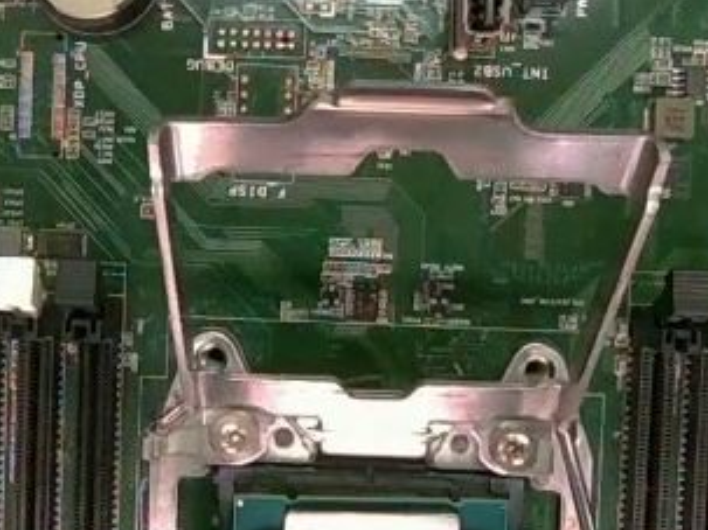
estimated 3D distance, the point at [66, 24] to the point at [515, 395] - 0.100 m
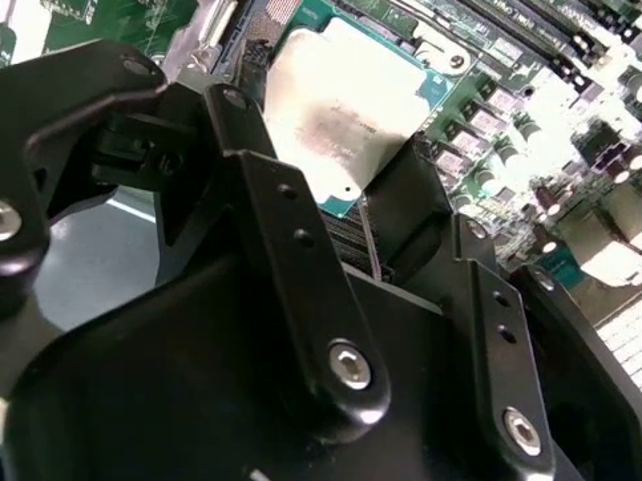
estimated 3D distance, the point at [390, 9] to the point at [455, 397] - 0.142 m
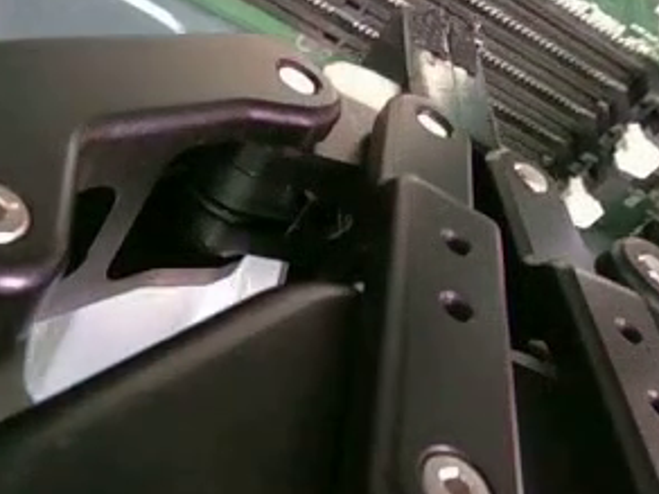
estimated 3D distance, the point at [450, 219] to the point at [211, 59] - 0.036 m
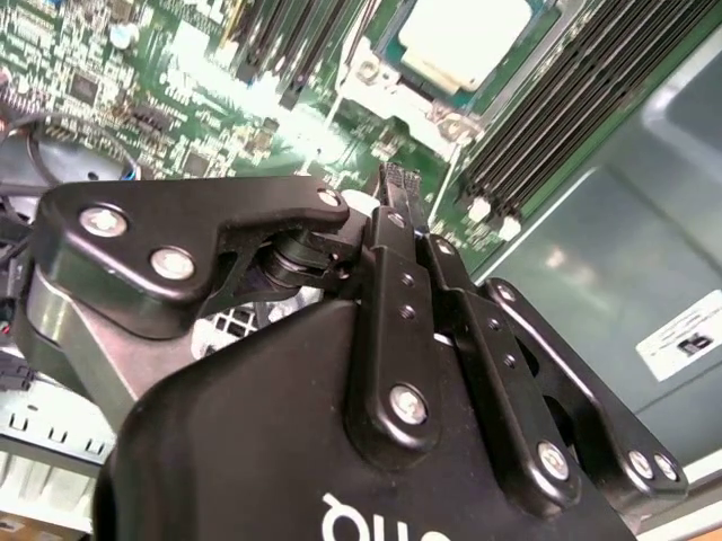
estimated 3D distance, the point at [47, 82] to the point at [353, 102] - 0.143 m
